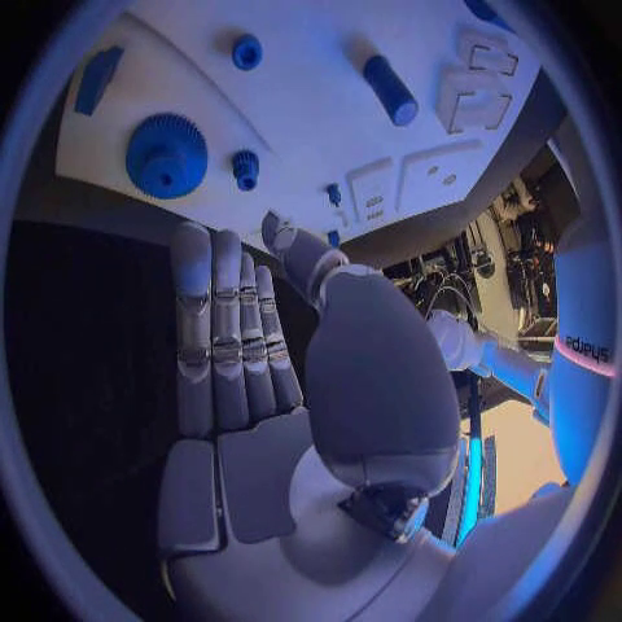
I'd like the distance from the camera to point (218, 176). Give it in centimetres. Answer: roughly 12.3cm
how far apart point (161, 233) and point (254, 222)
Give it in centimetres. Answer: roughly 11.6cm
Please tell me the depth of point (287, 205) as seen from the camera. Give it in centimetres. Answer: roughly 19.2cm
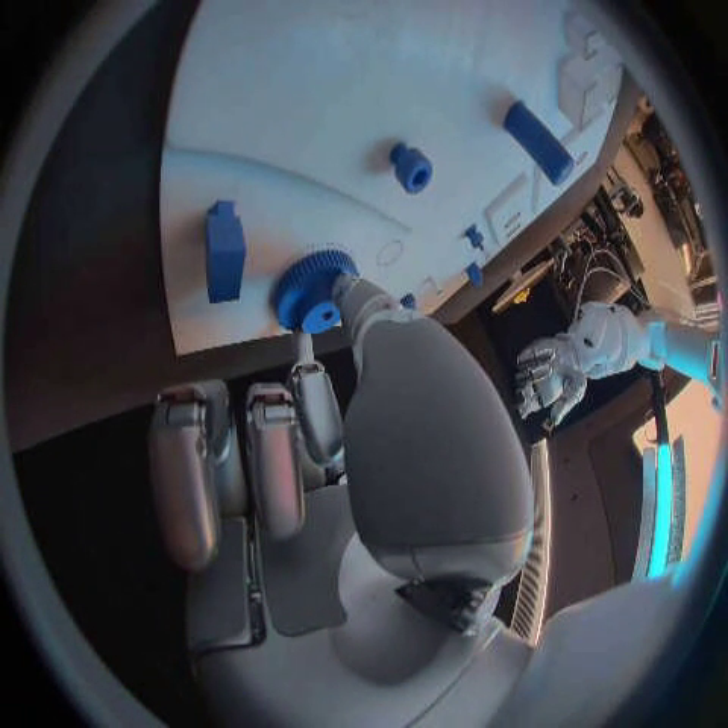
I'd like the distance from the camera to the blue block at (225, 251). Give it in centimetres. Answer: roughly 5.2cm
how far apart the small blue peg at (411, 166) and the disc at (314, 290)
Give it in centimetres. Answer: roughly 8.2cm
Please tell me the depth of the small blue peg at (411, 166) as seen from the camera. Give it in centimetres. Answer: roughly 5.9cm
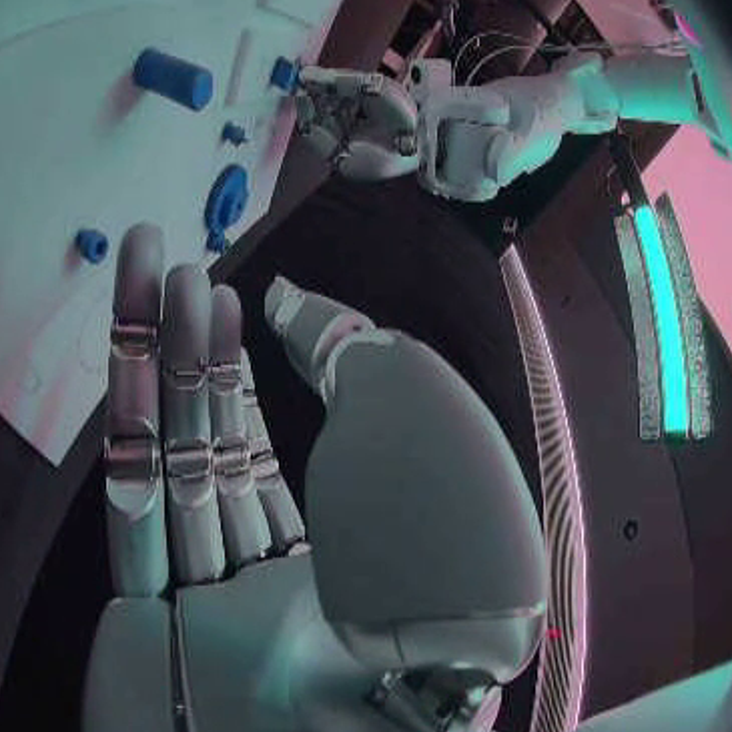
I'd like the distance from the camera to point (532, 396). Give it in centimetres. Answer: roughly 159.9cm
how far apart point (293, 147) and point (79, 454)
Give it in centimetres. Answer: roughly 42.4cm
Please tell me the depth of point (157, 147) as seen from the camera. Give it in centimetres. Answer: roughly 11.3cm
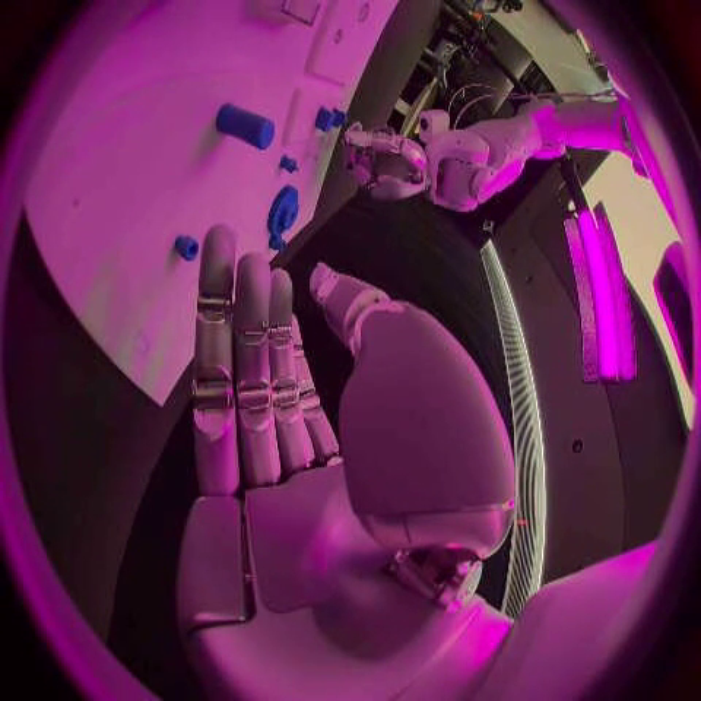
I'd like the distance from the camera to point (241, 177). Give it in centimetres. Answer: roughly 13.8cm
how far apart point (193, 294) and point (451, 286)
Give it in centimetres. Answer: roughly 167.3cm
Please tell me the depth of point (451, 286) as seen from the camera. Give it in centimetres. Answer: roughly 143.2cm
